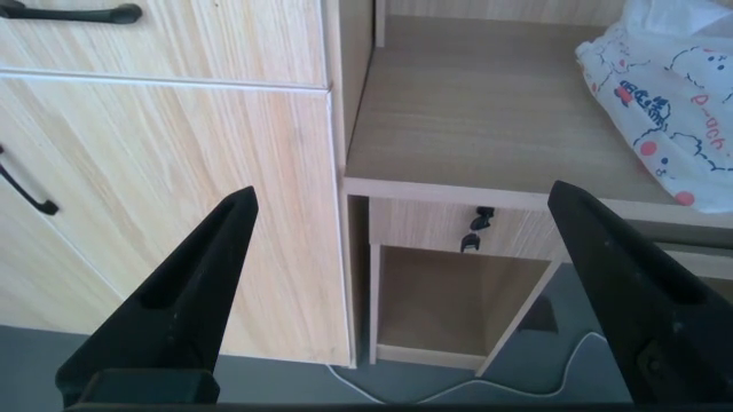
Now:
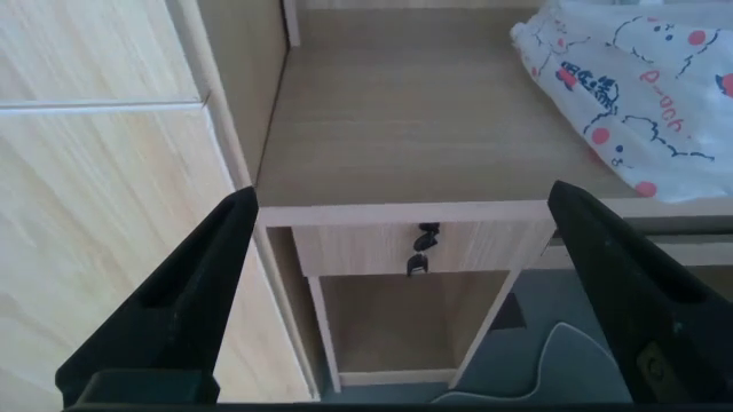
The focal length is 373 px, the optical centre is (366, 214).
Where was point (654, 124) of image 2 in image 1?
[699, 141]
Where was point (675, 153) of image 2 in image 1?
[714, 168]
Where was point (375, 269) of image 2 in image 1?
[431, 244]
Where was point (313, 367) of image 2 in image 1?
[357, 333]
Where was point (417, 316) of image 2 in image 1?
[454, 304]
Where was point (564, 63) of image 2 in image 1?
[623, 82]
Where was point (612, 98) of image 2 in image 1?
[663, 116]
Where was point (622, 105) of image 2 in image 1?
[672, 123]
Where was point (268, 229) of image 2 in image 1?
[349, 196]
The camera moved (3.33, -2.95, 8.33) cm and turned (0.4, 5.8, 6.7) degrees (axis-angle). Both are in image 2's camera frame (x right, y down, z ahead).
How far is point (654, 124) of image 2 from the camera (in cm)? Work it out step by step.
Same point in image 1: (699, 141)
Lens distortion: small
With the camera's turn undone = (699, 141) rotated by (-0.4, -5.8, -6.7) degrees = (627, 116)
Parallax in x = 627 - 654 = -27 px
Pixels from centre = 627 - 366 = 261 px
Depth = (focal length * move right - pixels from centre * move ahead) / parallax = (373 * 3.33 - 261 * 8.33) / (-27) = (1242.09 - 2174.13) / (-27) = -932.04 / (-27) = 34.5 cm
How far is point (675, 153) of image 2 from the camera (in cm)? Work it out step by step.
Same point in image 1: (714, 168)
Lens distortion: small
With the camera's turn undone = (714, 168) rotated by (-0.4, -5.8, -6.7) degrees = (642, 139)
Parallax in x = 642 - 675 = -33 px
Pixels from centre = 642 - 366 = 276 px
Depth = (focal length * move right - pixels from centre * move ahead) / parallax = (373 * 3.33 - 276 * 8.33) / (-33) = (1242.09 - 2299.08) / (-33) = -1056.99 / (-33) = 32.0 cm
